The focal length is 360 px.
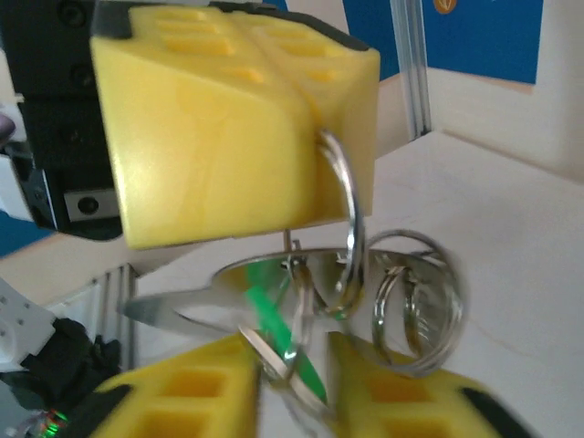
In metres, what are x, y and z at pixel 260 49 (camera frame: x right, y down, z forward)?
(-0.005, -0.028, 0.059)

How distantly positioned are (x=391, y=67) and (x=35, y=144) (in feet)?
2.571

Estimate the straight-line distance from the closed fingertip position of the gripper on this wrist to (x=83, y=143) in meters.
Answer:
0.083

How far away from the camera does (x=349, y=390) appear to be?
63mm

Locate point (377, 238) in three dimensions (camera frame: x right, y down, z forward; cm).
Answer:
(13.6, 3.1, 56.0)

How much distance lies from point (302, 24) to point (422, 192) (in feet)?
1.966

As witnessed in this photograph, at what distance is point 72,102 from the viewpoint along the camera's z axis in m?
0.097

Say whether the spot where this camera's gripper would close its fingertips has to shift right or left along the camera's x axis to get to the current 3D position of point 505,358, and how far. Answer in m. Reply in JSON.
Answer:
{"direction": "right", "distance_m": 0.226}

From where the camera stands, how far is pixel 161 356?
52.1cm

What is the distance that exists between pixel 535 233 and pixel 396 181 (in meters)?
0.256

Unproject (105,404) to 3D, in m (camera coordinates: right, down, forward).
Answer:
(-0.030, 0.030, 0.058)

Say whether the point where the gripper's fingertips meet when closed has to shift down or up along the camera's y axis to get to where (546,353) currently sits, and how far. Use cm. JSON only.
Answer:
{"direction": "down", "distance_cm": 10.5}

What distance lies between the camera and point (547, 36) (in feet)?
1.642

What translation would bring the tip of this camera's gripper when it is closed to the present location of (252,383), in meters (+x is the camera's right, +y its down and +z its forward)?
(-0.008, -0.003, -0.028)

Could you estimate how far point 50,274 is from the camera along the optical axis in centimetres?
70.0

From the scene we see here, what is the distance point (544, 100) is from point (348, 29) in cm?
36.5

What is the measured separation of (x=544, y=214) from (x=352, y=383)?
0.567 metres

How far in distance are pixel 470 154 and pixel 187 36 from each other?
2.379 ft

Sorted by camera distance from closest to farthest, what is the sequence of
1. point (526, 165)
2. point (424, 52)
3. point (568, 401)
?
1. point (568, 401)
2. point (526, 165)
3. point (424, 52)

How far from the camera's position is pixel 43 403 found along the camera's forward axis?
40.0cm

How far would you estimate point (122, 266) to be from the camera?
2.435 feet

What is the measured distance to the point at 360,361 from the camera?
73 millimetres

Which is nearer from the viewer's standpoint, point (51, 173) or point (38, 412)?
point (51, 173)

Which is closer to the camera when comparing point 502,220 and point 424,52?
point 502,220

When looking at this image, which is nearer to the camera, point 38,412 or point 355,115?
point 355,115

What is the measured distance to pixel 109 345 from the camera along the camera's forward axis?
0.548 metres

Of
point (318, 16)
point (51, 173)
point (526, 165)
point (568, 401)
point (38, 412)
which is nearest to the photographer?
point (51, 173)
